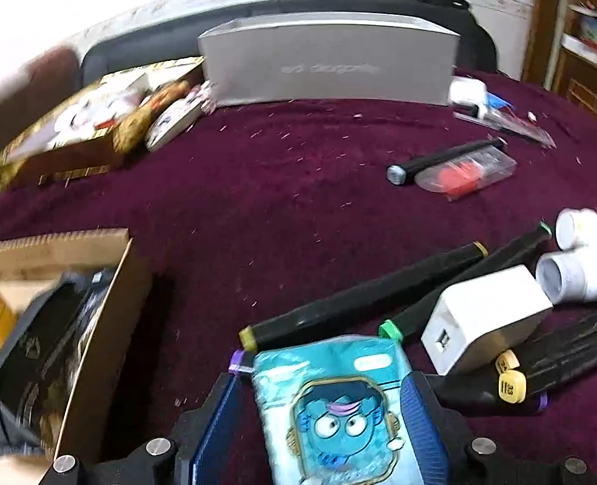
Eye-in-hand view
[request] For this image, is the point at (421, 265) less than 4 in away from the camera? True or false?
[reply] false
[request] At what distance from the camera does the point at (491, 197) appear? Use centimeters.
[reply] 23 cm
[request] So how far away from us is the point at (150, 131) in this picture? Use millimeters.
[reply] 329 mm
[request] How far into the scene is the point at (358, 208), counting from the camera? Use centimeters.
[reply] 22 cm
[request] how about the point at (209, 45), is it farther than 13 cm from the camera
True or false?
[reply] true
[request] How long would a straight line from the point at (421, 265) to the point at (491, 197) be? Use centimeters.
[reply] 12 cm
